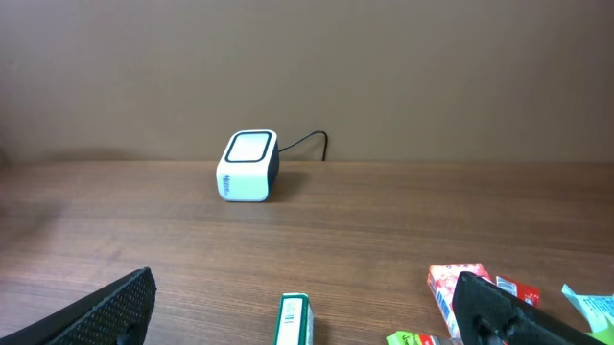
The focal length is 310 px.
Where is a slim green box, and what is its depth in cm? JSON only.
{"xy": [295, 319], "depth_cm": 26.5}
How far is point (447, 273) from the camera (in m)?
0.299
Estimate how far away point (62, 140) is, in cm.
79.1
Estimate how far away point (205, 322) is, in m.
0.311
